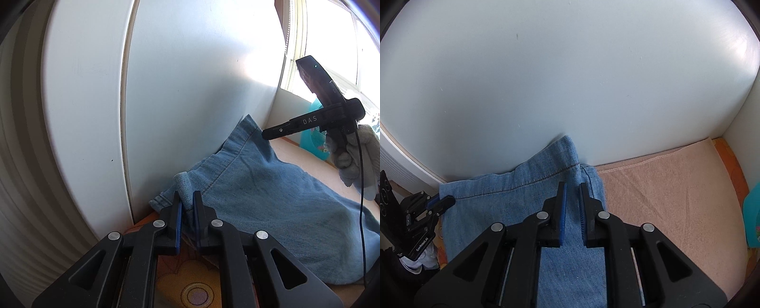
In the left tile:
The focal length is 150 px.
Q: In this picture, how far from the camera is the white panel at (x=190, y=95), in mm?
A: 105 mm.
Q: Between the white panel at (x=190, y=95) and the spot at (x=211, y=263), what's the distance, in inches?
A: 5.2 in.
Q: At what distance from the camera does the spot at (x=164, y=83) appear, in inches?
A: 3.2 in.
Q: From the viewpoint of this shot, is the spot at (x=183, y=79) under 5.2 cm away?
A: No.
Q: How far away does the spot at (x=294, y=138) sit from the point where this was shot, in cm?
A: 44.0 cm.
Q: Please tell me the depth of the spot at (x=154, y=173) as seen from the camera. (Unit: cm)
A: 11.5 cm.
